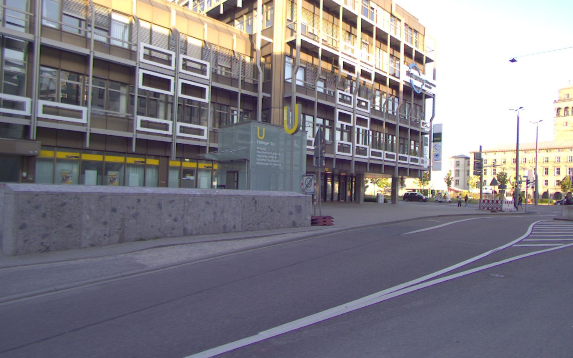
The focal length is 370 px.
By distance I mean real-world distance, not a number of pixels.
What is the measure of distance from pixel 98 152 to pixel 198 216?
14.3 m

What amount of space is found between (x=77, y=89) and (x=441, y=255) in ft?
83.2

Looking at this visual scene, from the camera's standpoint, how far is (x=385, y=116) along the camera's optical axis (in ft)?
119

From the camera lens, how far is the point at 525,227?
14383 mm

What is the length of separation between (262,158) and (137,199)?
8401mm

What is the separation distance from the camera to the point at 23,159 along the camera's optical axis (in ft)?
60.7

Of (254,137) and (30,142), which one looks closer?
(254,137)

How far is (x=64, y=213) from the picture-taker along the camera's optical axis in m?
7.88

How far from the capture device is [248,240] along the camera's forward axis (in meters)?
9.22

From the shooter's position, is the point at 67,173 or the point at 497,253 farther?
the point at 67,173

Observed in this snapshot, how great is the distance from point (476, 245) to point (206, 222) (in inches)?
268

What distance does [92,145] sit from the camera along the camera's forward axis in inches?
818

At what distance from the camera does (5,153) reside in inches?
714

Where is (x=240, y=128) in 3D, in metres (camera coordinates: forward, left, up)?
(16.80, 2.10, 2.20)

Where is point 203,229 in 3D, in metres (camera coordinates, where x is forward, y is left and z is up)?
(10.07, 2.25, -1.31)

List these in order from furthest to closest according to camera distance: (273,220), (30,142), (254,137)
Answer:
(30,142) → (254,137) → (273,220)

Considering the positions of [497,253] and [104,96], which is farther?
[104,96]

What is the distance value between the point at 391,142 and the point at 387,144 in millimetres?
642

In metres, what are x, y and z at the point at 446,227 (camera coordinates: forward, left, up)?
(13.75, -5.82, -1.70)

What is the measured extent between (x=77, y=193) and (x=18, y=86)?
16.2m

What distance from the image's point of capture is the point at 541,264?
6.79 m

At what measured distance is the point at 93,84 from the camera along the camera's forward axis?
69.0 feet

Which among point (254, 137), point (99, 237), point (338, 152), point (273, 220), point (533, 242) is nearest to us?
point (99, 237)
